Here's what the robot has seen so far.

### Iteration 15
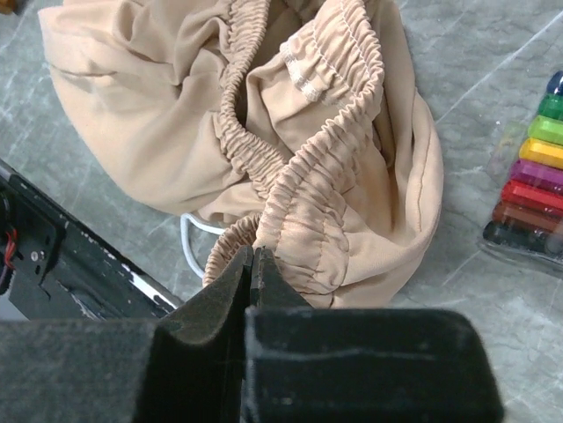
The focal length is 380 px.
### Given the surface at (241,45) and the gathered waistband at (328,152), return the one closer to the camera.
gathered waistband at (328,152)

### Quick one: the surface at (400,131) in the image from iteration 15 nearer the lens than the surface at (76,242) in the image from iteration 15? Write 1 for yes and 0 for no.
1


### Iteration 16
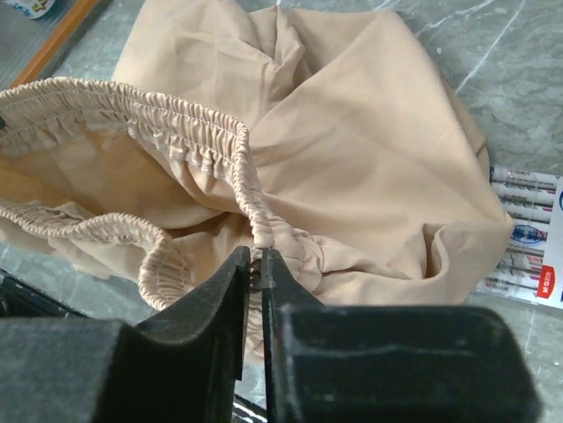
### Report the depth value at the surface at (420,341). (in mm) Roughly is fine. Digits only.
33

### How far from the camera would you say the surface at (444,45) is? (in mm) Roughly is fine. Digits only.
325

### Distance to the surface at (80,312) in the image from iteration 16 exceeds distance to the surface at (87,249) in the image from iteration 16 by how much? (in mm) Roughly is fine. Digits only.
201

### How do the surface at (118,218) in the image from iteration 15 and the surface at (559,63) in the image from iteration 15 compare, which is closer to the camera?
surface at (559,63) in the image from iteration 15

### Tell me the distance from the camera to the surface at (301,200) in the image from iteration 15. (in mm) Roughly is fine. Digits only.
151

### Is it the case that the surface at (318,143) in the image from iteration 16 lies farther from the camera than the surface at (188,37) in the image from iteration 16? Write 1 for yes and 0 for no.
0

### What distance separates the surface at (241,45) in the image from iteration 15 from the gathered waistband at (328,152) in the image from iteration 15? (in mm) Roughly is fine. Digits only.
106

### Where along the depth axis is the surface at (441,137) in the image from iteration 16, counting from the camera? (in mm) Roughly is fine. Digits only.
275

